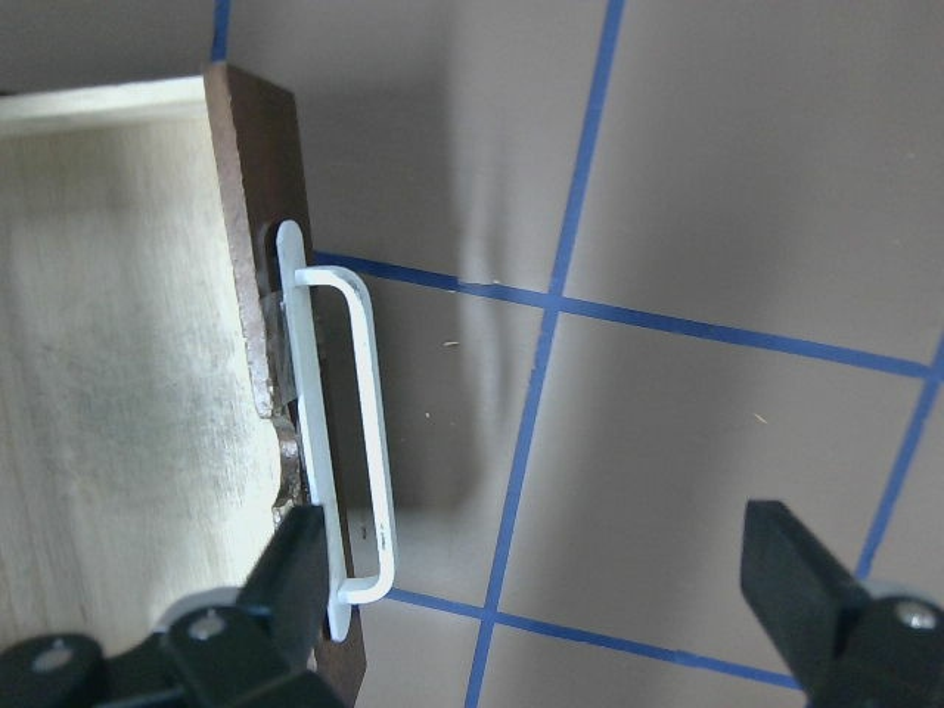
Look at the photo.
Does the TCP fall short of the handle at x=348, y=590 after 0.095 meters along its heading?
Yes.
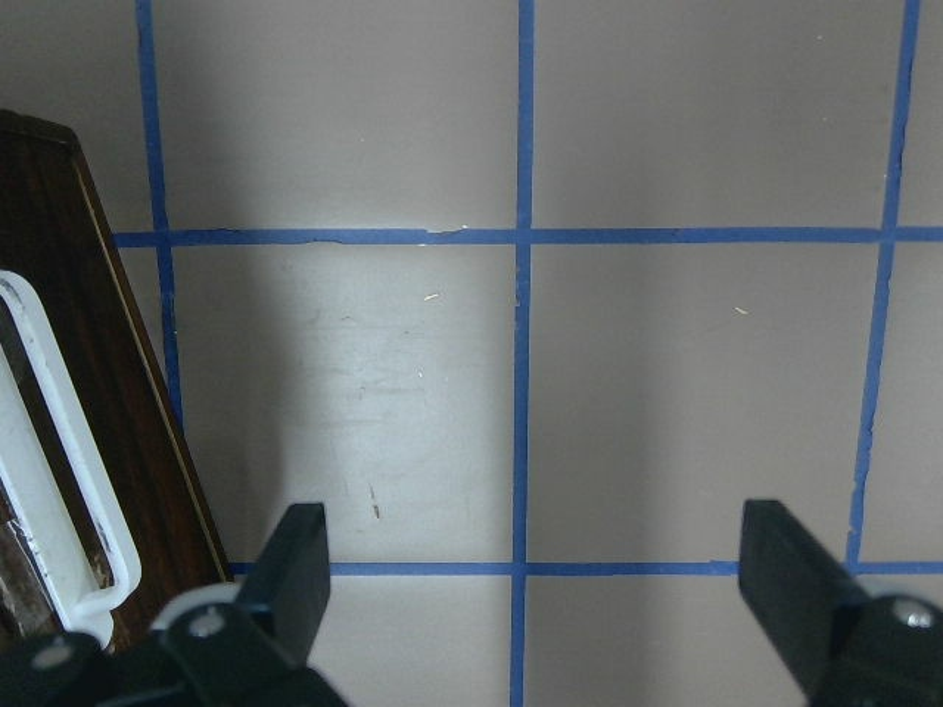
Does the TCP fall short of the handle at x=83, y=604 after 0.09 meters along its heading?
Yes.
